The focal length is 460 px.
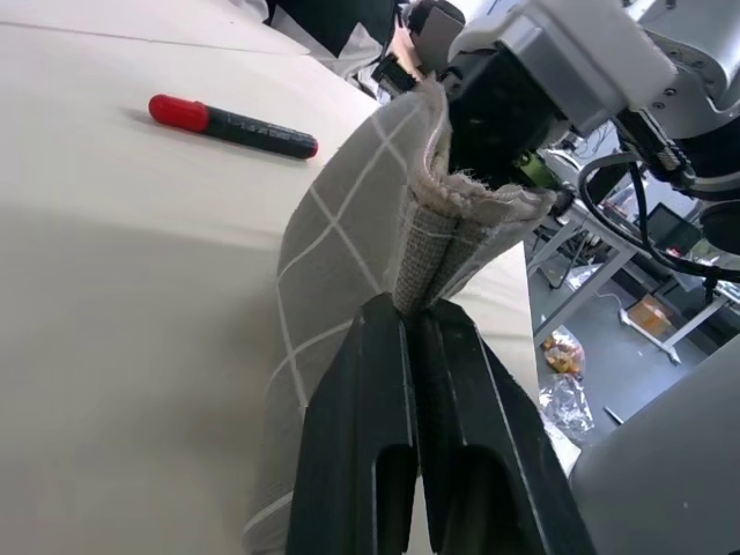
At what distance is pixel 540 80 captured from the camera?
5.37 inches

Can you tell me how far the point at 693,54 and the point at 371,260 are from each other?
0.574ft

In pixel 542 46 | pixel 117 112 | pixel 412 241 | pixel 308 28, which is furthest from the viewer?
pixel 308 28

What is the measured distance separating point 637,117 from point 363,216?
100 mm

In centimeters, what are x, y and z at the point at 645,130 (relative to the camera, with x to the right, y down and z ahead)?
(9.5, -5.1, 15.5)

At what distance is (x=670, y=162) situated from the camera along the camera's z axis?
0.161m

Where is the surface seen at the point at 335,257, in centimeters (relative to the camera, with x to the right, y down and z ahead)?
(-1.1, -0.7, 14.8)

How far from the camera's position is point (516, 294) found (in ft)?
1.294

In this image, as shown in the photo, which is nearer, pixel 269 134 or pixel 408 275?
pixel 408 275

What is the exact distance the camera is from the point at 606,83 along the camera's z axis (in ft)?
0.418

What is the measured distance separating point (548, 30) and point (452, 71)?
0.159 feet

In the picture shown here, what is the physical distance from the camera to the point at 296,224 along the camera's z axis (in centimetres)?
17.8

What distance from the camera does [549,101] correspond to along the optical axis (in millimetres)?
142

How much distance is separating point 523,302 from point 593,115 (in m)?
0.273

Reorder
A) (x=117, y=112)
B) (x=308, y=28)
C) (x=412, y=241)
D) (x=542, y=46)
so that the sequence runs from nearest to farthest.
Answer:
1. (x=412, y=241)
2. (x=542, y=46)
3. (x=117, y=112)
4. (x=308, y=28)

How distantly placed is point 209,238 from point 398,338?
175 mm

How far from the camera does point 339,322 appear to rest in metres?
0.134

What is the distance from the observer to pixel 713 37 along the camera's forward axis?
18.9 centimetres

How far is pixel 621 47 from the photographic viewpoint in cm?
12.1

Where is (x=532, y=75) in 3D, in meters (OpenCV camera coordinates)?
(0.049, -0.062, 0.138)

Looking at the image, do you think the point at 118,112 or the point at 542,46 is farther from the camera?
the point at 118,112

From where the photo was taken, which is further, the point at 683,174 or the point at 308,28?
the point at 308,28
